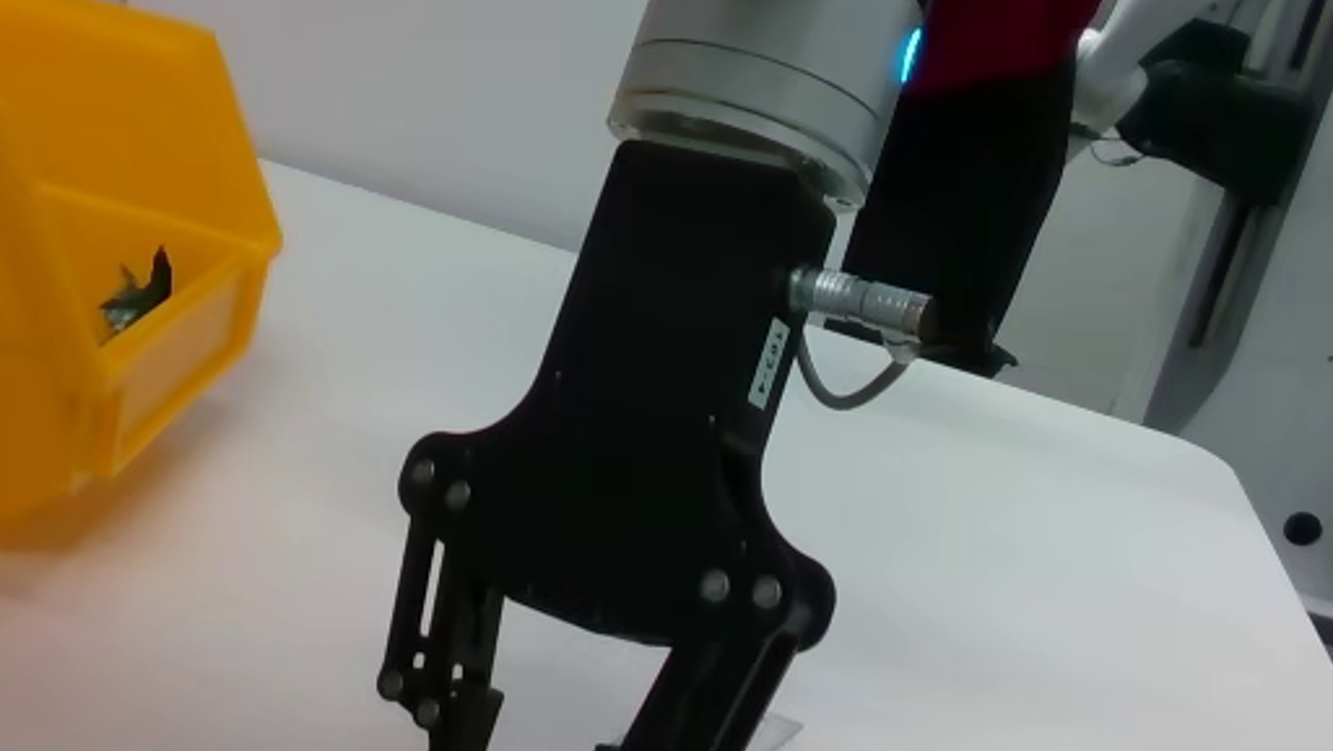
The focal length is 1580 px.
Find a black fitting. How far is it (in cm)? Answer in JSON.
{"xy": [1269, 102], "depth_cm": 184.9}
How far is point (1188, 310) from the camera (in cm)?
197.9
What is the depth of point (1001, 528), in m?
0.587
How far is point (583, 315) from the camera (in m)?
0.287
